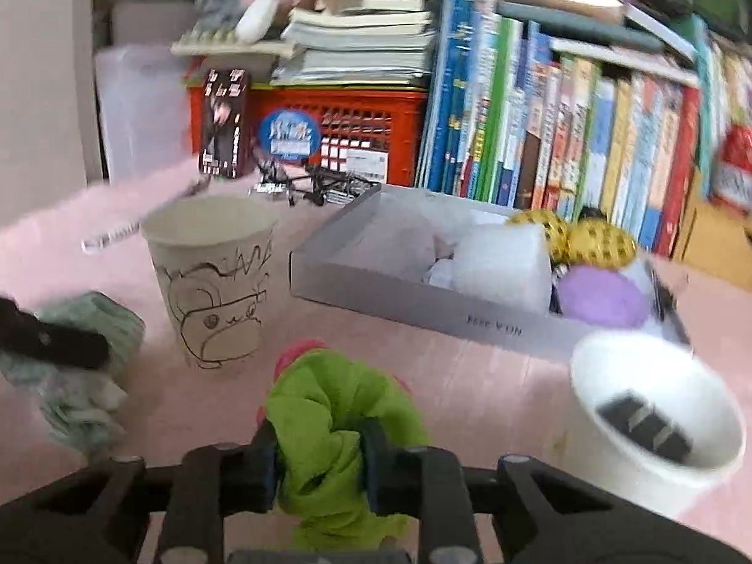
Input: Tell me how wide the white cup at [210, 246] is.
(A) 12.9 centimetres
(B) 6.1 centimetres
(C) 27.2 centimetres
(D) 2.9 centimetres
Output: (B) 6.1 centimetres
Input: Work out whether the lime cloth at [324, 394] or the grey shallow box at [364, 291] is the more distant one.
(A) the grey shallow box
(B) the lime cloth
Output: (A) the grey shallow box
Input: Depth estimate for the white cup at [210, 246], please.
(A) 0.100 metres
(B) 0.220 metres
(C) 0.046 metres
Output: (B) 0.220 metres
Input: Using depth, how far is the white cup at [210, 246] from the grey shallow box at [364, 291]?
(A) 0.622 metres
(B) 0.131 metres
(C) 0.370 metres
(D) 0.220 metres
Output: (B) 0.131 metres
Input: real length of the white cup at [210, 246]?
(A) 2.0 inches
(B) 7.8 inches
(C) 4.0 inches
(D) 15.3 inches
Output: (C) 4.0 inches
